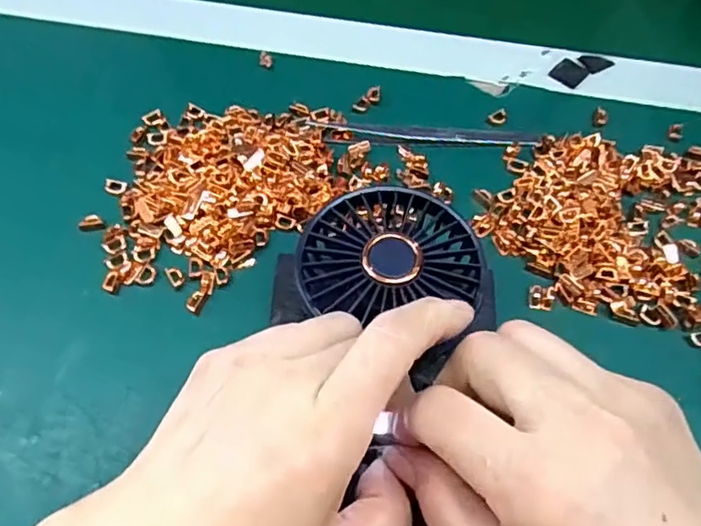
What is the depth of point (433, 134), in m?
0.367
